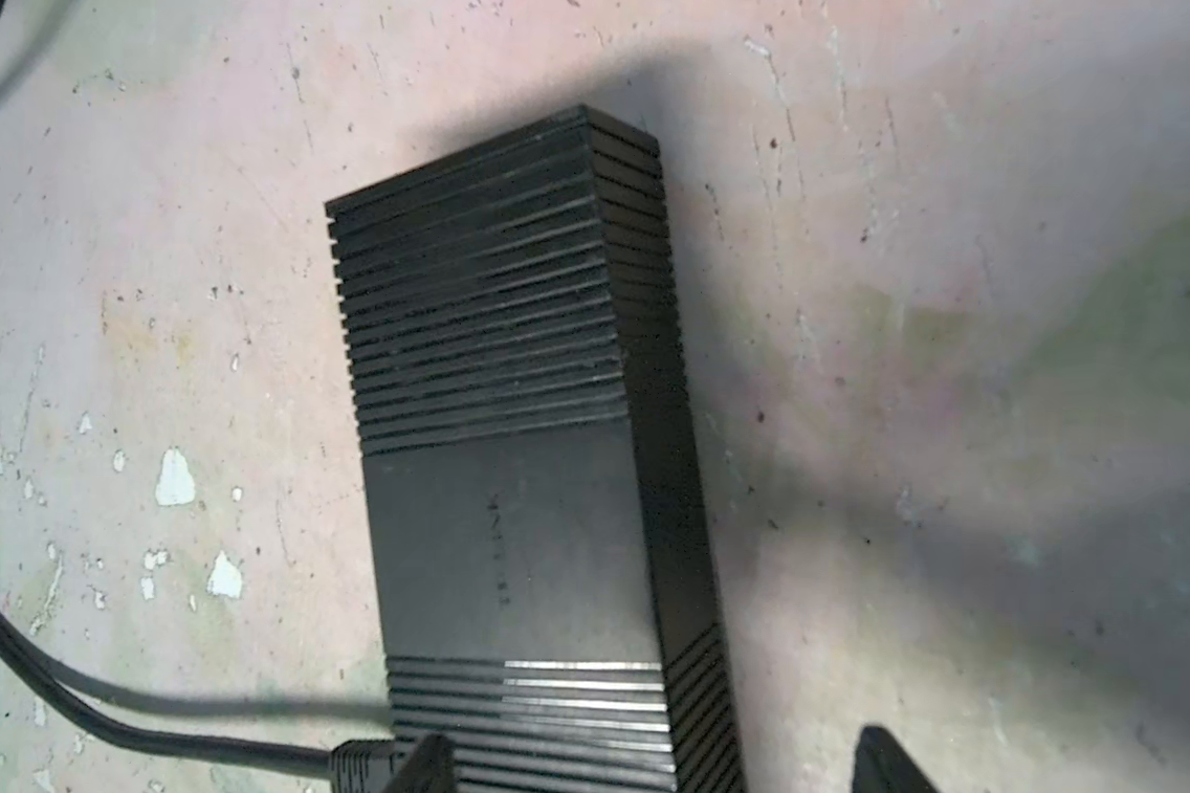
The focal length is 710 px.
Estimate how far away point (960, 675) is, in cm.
12.0
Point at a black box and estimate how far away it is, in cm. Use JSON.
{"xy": [546, 585], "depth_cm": 12.5}
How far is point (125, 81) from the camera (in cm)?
22.8
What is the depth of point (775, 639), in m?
0.135
